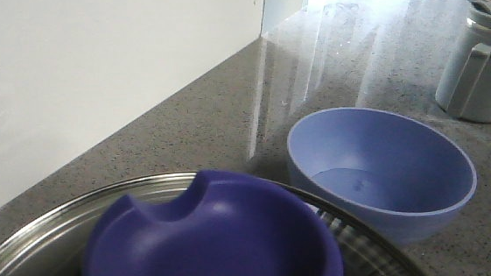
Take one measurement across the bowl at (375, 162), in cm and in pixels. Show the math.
True size ~ 14.9 cm
Edge pixels: (299, 120), (458, 211)
Apparent size = sqrt((458 - 299)**2 + (211 - 120)**2) = 183 px
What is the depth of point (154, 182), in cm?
19.8
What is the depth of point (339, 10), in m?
0.867
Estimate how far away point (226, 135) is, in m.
0.487
